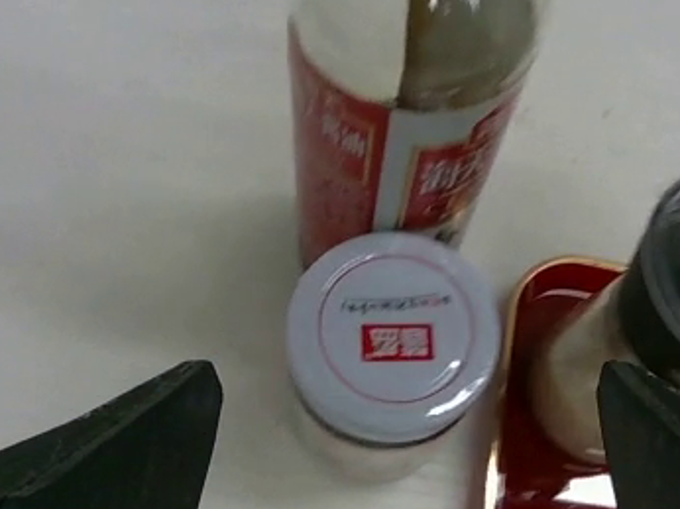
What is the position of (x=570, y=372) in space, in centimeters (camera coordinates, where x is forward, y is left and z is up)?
(26.6, -8.3, -4.2)

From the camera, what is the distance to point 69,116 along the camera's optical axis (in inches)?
13.93

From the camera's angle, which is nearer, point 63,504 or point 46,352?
point 63,504

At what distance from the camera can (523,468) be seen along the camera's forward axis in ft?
0.960

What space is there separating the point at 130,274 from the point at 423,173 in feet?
0.536

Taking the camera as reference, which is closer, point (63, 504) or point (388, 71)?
point (63, 504)

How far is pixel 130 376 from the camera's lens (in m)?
0.307

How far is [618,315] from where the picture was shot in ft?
0.712

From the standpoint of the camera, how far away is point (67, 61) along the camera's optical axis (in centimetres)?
36.6

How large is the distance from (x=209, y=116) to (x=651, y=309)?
0.230 meters

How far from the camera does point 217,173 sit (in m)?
0.345

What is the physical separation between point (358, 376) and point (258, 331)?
110 millimetres

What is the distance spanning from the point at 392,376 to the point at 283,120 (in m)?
0.177

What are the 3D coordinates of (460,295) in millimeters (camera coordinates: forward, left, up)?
(224, -36, -12)

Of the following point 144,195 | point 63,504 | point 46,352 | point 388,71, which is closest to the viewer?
point 63,504

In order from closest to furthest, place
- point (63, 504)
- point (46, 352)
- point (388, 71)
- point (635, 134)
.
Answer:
point (63, 504)
point (388, 71)
point (46, 352)
point (635, 134)

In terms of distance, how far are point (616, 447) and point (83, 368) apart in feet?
0.754

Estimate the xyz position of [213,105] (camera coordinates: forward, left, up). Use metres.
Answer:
(0.360, 0.056, 0.067)

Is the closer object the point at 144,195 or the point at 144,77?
the point at 144,195

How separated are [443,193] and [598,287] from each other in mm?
134

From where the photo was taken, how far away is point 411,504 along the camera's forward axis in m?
0.289

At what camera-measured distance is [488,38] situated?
172 millimetres

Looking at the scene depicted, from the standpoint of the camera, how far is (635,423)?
120 mm
